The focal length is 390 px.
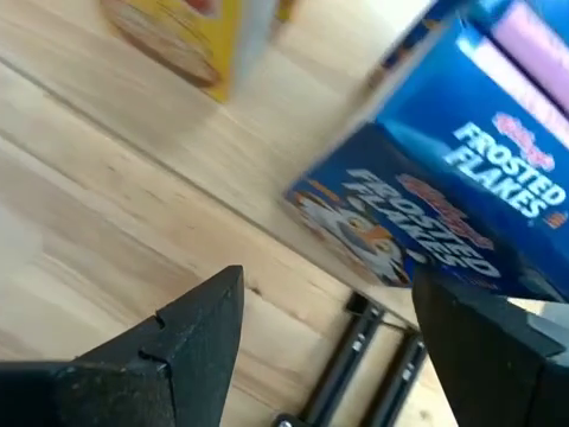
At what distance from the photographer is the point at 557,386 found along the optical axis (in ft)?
0.172

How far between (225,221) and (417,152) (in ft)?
0.902

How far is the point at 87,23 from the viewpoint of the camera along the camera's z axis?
19.8 centimetres

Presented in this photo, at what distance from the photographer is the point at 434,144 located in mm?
88

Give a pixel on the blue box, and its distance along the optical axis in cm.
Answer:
(479, 196), 9.0 cm

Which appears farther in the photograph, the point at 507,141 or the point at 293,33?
the point at 293,33

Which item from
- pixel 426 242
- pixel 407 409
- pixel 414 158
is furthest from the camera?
pixel 407 409

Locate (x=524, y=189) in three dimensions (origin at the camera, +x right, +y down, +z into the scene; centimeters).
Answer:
(6.0, -0.6, 9.3)

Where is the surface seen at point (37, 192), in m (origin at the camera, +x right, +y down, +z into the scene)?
(-0.202, -0.017, 0.319)

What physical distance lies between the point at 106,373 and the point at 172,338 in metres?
0.021

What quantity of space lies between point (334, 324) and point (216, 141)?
0.734 feet

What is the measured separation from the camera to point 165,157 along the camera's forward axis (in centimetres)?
19.9

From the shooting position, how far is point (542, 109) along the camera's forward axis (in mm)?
97

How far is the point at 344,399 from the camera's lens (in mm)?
338

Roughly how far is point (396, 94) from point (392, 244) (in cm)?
7.1

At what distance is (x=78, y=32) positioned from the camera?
0.197 metres

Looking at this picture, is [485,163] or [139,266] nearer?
[485,163]

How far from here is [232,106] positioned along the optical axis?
0.209 m
